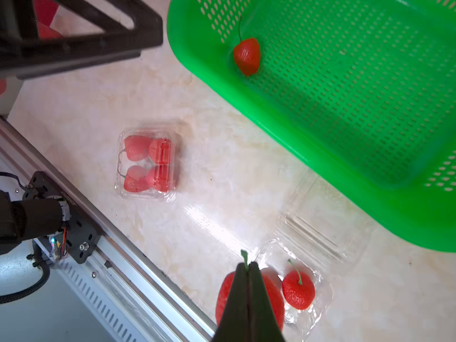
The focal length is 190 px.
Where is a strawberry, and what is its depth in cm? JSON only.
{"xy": [298, 286], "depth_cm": 24.0}
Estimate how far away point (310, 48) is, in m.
0.280
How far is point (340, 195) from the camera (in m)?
0.260
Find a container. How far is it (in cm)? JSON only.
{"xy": [148, 156], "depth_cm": 30.8}
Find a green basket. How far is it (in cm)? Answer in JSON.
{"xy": [381, 89], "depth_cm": 25.3}
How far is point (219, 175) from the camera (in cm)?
30.4
